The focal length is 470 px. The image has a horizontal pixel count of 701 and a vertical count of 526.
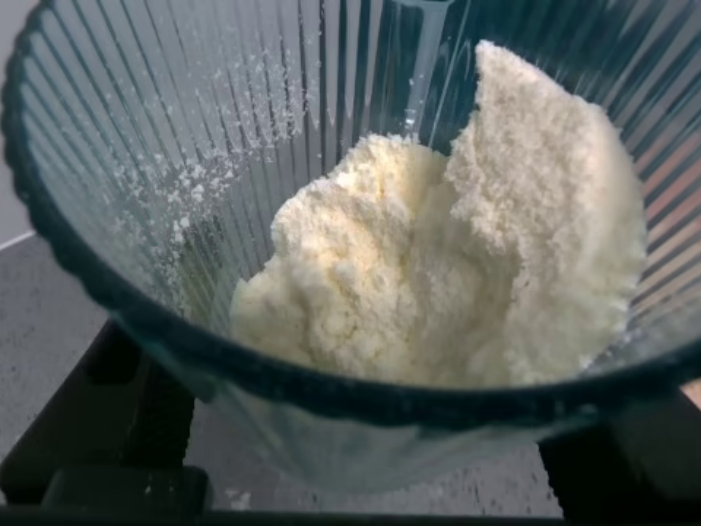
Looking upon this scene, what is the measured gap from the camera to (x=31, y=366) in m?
0.316

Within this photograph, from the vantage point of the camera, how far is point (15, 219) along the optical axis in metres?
0.366

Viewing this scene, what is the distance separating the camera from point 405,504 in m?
0.262

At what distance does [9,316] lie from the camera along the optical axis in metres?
0.339

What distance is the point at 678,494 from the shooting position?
0.069m

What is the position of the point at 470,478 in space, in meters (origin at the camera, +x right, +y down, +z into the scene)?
(0.067, 0.120, 0.268)

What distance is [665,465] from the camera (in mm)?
72

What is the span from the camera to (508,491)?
0.264 m

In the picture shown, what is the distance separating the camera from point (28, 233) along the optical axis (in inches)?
14.95

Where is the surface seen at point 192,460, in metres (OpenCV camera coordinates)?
(-0.096, 0.120, 0.278)

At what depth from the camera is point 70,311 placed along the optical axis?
338 millimetres
